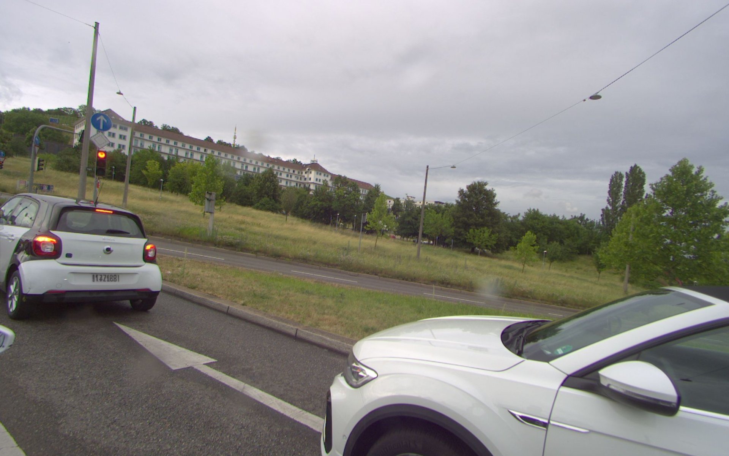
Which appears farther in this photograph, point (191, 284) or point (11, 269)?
point (191, 284)

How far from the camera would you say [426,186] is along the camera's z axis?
140 ft

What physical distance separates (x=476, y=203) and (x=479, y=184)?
14.5 feet

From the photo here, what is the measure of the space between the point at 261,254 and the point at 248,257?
40.6 inches

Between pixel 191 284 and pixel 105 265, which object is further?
pixel 191 284

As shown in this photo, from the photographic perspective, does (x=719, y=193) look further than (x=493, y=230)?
No

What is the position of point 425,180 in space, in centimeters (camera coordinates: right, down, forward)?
(674, -633, 4282)

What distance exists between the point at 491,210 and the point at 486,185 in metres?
5.14

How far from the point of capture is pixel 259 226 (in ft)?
160

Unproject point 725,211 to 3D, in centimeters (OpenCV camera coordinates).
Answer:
(2270, -162, 2369)

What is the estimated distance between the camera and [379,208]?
4616 cm

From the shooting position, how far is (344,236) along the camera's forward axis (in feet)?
185

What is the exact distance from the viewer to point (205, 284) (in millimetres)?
8251

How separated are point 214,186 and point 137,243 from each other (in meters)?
41.0

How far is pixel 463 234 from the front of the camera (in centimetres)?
7633

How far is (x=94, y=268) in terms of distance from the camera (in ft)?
16.0

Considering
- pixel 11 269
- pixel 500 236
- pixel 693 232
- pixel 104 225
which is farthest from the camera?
pixel 500 236

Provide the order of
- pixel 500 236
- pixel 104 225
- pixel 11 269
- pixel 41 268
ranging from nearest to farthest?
pixel 41 268 → pixel 11 269 → pixel 104 225 → pixel 500 236

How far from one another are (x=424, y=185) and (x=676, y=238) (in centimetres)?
2341

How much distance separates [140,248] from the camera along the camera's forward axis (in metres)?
5.38

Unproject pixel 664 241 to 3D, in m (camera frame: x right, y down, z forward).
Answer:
(21.03, 0.19, 26.40)

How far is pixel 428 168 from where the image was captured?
42.9m

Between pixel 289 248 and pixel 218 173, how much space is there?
2564 centimetres
